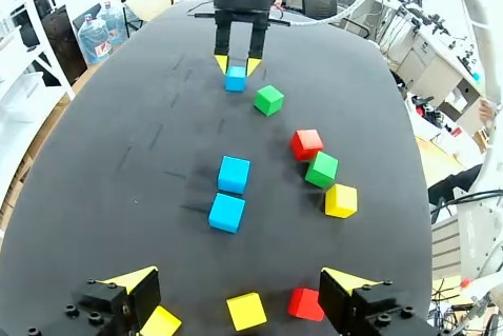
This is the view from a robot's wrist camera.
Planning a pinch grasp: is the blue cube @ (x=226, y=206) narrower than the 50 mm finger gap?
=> Yes.
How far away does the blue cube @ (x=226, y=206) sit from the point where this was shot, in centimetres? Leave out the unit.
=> 22.6
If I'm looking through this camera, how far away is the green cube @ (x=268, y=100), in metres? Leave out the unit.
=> 0.293
